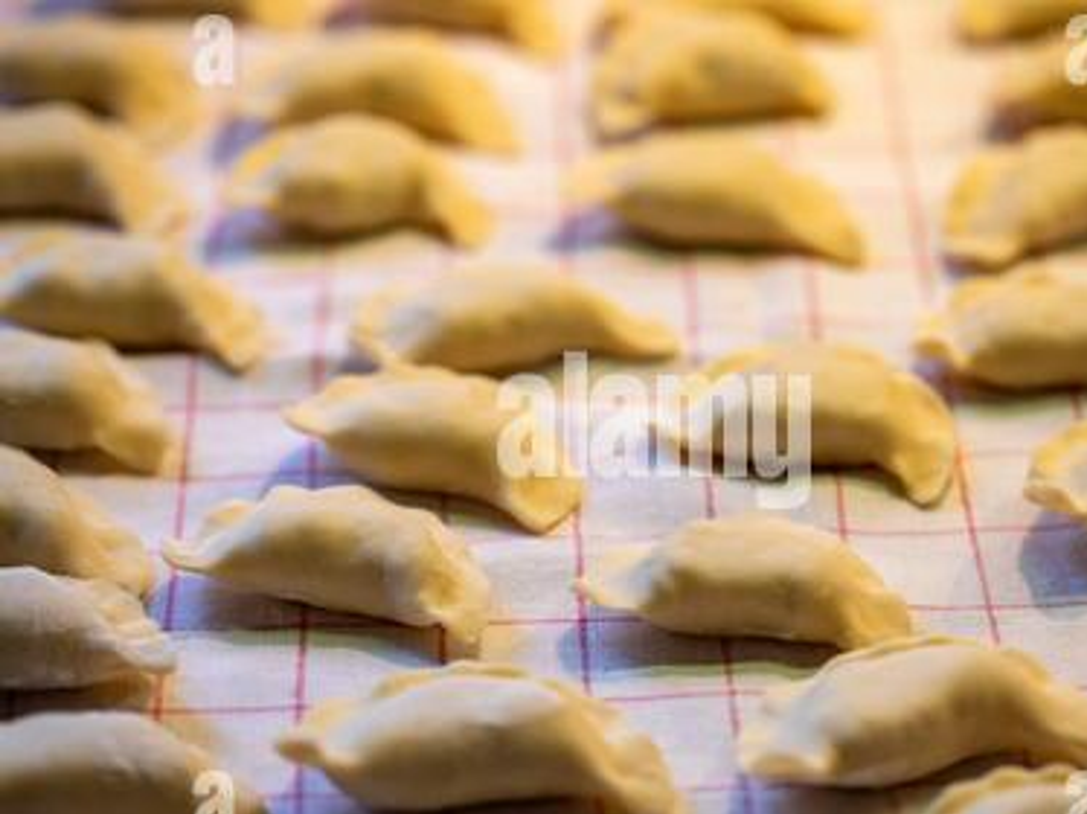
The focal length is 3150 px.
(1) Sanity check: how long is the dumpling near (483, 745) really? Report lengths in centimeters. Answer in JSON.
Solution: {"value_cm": 7.5}
